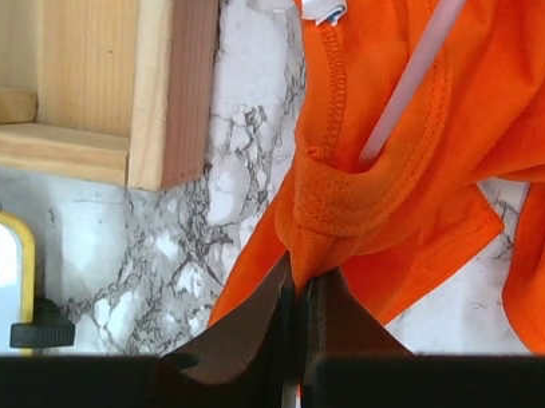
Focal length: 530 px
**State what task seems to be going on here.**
The gripper seems to be grasping an orange garment or cloth to move or arrange it.

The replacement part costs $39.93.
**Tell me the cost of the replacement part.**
$39.93

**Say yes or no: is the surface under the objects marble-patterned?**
Yes, it is.

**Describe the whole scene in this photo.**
A dark gripper at the bottom of the view is pinching a bright orange piece of fabric, with a pale rod running across it. Beneath is a white and grey marble-patterned surface. A light wooden box-like object is at the upper left, and part of a yellow-edged object with a black knob is at the lower left.

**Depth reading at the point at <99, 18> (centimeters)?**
28.1 cm.

